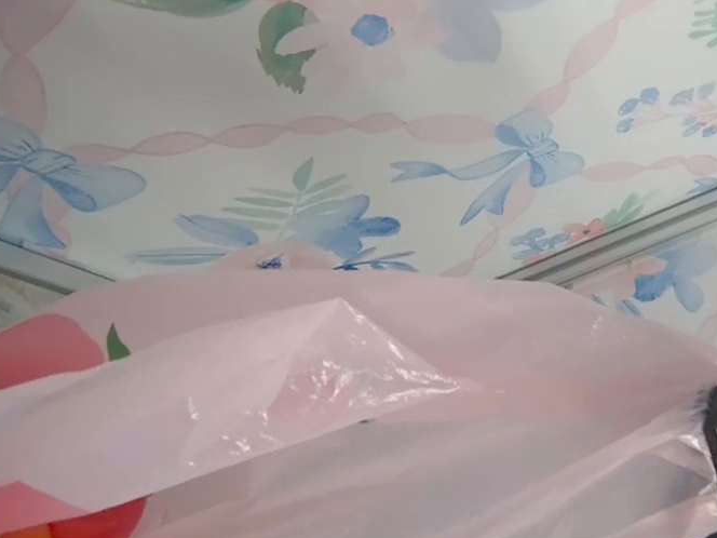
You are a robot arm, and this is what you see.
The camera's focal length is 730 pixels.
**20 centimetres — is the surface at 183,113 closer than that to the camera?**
No

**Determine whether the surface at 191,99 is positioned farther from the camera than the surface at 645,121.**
No

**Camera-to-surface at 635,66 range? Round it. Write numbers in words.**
Sixty centimetres

